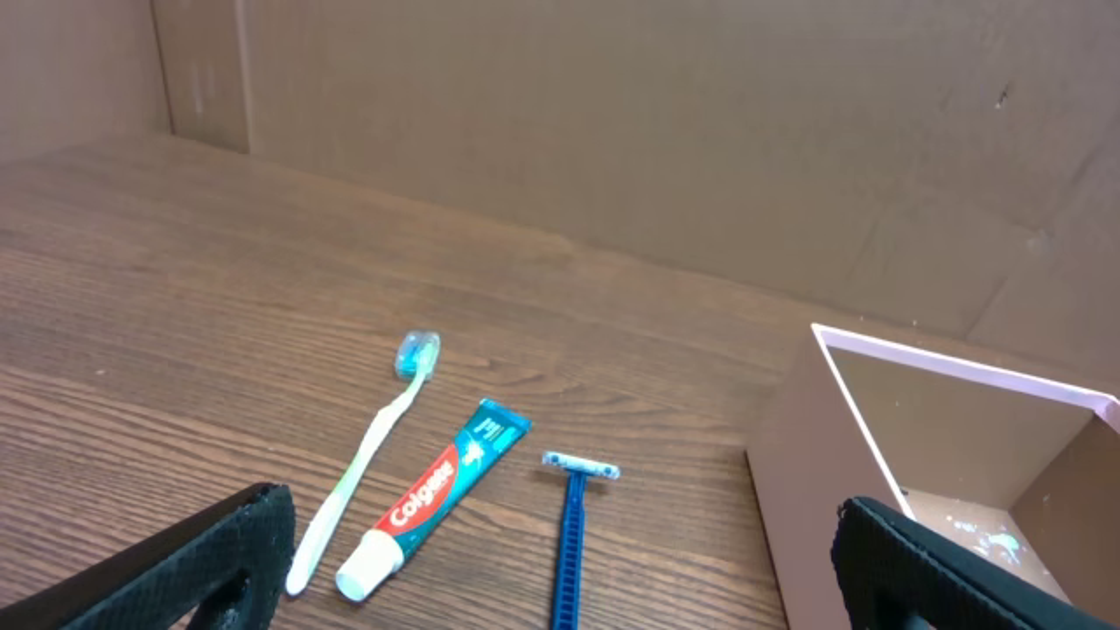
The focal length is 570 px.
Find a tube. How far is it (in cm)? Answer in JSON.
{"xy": [496, 427], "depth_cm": 33.7}
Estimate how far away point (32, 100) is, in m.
0.52
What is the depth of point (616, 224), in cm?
60.7
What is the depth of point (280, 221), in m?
0.52
